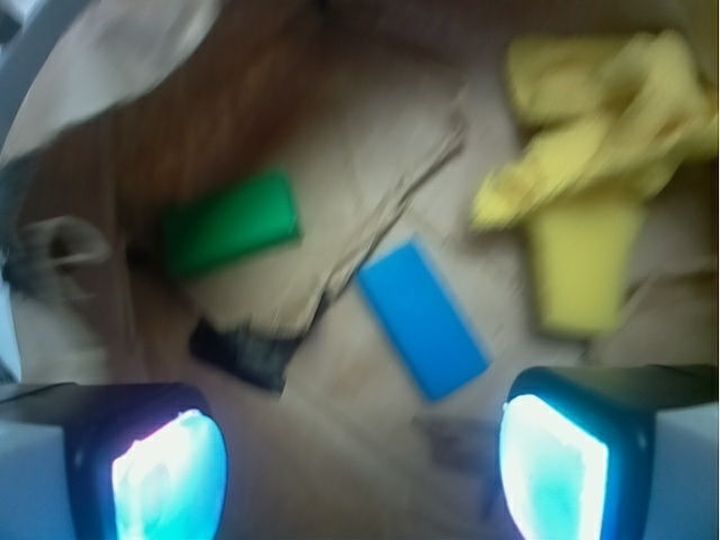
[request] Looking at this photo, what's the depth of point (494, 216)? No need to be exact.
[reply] 135 mm
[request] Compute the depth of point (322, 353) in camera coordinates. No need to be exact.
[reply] 167 mm
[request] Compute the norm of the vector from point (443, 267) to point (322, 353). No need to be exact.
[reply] 66 mm
